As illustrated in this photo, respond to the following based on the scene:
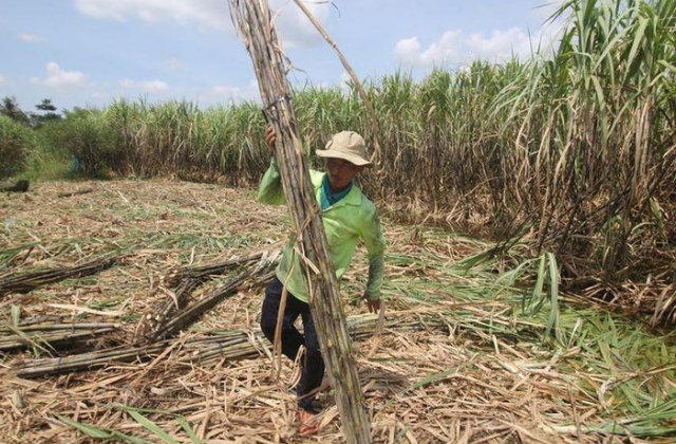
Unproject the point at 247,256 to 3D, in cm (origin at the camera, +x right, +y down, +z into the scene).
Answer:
(-78, 30, 385)

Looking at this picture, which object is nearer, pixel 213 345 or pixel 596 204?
pixel 213 345

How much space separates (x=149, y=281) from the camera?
342cm

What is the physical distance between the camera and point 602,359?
8.15ft

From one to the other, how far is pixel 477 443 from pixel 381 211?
18.1 feet

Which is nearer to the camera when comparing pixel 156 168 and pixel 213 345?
pixel 213 345

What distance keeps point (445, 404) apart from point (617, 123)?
2.08 metres

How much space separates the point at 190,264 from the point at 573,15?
130 inches

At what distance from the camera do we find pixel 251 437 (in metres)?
1.90

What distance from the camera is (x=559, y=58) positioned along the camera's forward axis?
2953mm

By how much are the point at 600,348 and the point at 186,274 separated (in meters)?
2.80

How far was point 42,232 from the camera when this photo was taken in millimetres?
4602

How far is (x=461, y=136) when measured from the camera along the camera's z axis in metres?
6.14

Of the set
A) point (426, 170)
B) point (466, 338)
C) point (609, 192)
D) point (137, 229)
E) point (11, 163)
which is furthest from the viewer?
point (11, 163)

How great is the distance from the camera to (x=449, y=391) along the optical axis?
2.18 meters

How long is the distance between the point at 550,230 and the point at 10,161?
39.2ft

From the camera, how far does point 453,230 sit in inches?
223

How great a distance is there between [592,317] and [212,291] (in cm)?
259

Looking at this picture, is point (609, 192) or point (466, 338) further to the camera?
point (609, 192)

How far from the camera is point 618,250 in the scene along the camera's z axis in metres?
3.04

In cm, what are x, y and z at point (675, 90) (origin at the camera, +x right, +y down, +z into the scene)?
(191, -75, 252)

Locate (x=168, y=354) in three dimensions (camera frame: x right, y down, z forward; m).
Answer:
(-0.95, 0.74, 2.50)

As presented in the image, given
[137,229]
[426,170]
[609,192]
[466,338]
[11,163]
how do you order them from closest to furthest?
[466,338], [609,192], [137,229], [426,170], [11,163]
